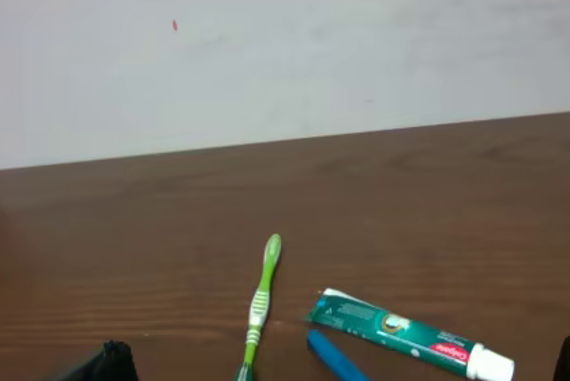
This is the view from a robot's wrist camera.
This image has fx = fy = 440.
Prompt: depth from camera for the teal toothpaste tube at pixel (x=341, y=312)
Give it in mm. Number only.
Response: 316

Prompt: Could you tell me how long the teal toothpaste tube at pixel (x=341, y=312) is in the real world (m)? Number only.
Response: 0.139

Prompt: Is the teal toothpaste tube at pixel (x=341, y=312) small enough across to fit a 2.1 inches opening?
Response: yes

